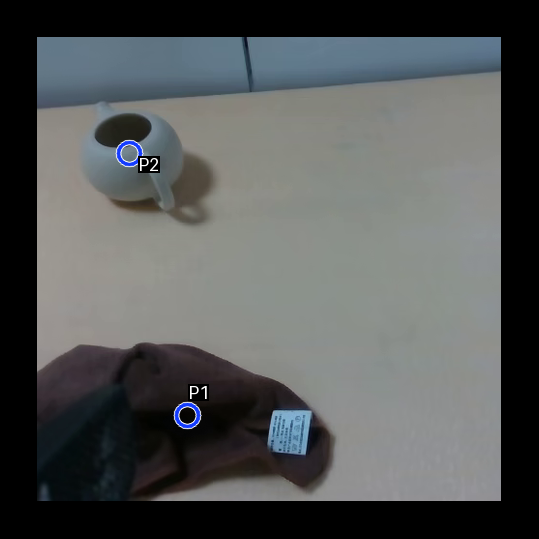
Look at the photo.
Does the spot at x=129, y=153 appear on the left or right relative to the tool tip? Left.
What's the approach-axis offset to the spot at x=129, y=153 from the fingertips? About 0.401 m.
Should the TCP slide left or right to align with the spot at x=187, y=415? Left.
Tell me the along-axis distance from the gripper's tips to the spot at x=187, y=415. About 0.210 m.
